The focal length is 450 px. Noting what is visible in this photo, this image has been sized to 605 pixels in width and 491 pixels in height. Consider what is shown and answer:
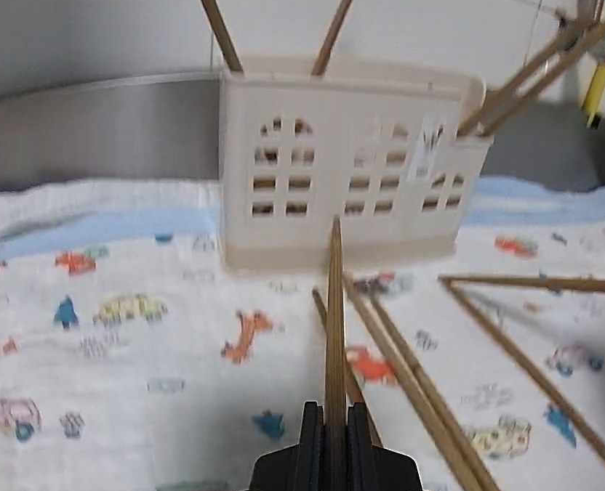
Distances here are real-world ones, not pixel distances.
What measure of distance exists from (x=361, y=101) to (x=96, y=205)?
9.18 inches

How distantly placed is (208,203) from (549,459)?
0.323 meters

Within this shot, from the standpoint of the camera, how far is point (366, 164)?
285 mm

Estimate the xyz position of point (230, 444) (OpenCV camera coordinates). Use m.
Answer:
(-0.038, 0.100, 0.209)

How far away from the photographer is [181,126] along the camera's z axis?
362mm

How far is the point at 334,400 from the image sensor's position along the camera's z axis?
128 millimetres

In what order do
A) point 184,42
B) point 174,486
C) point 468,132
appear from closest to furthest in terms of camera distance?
point 174,486 < point 468,132 < point 184,42

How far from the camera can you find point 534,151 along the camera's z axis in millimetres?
480

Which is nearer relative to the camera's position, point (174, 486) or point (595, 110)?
point (174, 486)

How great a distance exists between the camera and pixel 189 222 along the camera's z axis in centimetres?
36.3

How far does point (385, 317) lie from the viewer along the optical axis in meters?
0.292

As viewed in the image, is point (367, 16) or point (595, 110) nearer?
point (367, 16)

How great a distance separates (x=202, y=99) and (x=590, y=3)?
0.424 m

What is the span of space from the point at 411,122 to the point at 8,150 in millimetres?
325

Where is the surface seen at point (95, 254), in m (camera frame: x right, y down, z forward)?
(-0.161, 0.003, 0.323)

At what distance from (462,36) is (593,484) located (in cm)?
41.2

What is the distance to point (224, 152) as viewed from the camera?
0.271 metres

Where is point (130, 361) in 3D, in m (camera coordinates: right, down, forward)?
(-0.103, 0.066, 0.246)

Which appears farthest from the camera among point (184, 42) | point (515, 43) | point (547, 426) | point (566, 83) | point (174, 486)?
point (566, 83)

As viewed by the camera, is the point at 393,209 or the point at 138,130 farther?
the point at 138,130

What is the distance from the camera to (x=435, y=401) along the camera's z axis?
0.237 meters

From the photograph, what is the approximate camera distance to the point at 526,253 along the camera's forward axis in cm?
38.2
